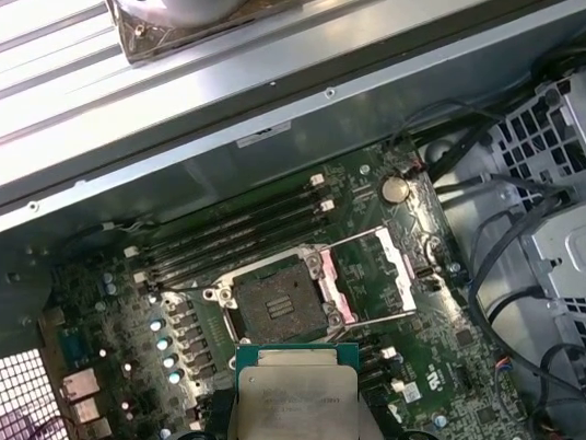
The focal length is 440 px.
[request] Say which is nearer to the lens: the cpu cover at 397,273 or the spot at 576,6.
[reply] the spot at 576,6
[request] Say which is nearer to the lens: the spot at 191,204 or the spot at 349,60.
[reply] the spot at 349,60
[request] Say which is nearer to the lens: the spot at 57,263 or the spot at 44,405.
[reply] the spot at 44,405
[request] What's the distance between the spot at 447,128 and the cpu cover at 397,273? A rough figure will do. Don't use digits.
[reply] thirteen centimetres
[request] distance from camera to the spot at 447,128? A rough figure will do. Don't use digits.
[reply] thirty-six centimetres
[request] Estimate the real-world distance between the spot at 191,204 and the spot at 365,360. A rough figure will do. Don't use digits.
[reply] seventeen centimetres
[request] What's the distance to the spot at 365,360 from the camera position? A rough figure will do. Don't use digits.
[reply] thirty-two centimetres
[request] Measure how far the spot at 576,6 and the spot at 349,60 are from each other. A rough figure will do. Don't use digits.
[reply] ten centimetres
